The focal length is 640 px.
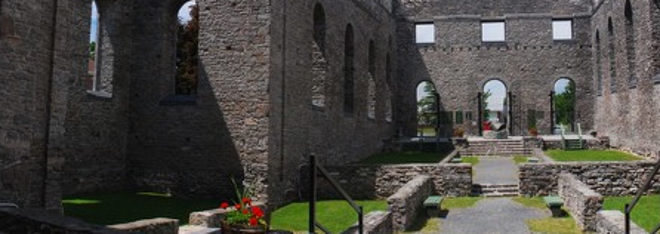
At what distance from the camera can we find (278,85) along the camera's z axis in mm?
15418

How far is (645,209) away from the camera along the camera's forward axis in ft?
40.0

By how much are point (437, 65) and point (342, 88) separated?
10.8m

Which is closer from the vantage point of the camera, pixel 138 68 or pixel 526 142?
pixel 138 68

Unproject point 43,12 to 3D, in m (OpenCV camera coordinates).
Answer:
(-4.03, -1.57, 10.52)

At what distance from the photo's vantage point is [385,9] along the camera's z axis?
2799cm

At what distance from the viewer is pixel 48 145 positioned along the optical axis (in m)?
10.8

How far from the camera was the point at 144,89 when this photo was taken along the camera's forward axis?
1727 centimetres

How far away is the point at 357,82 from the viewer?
866 inches

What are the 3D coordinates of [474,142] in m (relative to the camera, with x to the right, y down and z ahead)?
(6.10, 1.12, 26.58)

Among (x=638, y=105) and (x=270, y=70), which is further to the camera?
(x=638, y=105)

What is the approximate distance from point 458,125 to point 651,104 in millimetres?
11612

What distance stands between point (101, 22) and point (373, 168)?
297 inches

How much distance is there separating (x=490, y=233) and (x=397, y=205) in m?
1.97

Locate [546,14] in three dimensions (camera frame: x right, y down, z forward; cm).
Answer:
(1035, -487, 2918)

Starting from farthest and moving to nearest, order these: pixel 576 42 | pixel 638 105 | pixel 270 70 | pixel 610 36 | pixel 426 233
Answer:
1. pixel 576 42
2. pixel 610 36
3. pixel 638 105
4. pixel 270 70
5. pixel 426 233

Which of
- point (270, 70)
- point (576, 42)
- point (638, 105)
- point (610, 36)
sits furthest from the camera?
point (576, 42)

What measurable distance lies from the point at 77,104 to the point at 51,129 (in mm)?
5426

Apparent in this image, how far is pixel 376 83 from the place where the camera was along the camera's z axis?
84.5 ft

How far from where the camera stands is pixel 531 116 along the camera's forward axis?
2899 cm

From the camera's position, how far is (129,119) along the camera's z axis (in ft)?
56.9

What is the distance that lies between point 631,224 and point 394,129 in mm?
18585

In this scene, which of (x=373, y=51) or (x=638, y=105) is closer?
(x=638, y=105)
